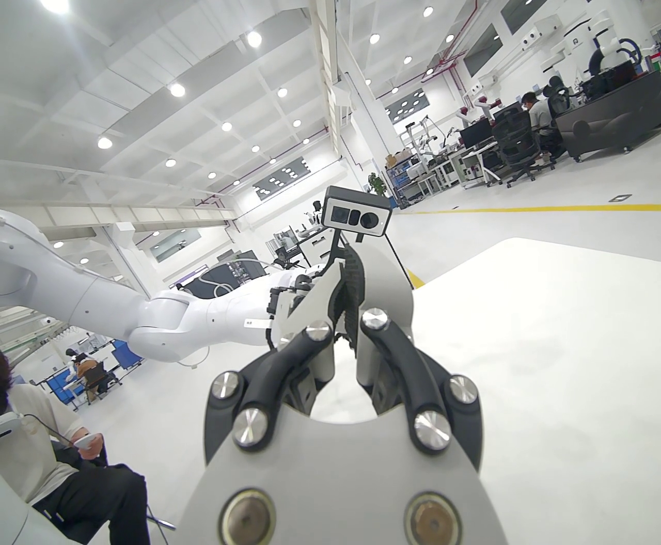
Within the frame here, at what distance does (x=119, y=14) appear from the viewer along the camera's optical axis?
206.7 cm

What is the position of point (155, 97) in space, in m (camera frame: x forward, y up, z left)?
(3.094, 2.182, 2.351)

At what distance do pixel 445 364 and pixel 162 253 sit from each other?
700.9 centimetres

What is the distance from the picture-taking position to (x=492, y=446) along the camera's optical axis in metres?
0.20

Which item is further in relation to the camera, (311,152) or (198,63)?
(311,152)

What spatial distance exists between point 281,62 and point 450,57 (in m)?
4.62

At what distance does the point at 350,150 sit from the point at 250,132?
2.39 m

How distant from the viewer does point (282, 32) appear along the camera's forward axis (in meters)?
3.19

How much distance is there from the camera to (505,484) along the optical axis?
0.17 meters

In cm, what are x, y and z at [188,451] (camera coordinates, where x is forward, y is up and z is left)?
(178.4, -147.2, 110.3)

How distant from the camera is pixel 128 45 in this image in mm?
2367

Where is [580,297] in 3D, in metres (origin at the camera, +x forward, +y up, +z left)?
(0.296, -0.047, -0.317)

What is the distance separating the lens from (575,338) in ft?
0.83

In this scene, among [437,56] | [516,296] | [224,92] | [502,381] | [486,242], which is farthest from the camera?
[437,56]

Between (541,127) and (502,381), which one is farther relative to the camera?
(541,127)

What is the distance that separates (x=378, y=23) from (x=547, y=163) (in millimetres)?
3512

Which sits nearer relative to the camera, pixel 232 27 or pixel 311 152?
pixel 232 27

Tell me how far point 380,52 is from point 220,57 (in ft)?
10.52

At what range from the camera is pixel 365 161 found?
6010mm

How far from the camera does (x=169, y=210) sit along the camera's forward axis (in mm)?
5616

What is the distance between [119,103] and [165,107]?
1.871ft

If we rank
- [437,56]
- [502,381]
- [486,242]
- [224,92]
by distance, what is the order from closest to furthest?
[502,381]
[486,242]
[224,92]
[437,56]

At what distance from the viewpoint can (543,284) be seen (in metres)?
0.36
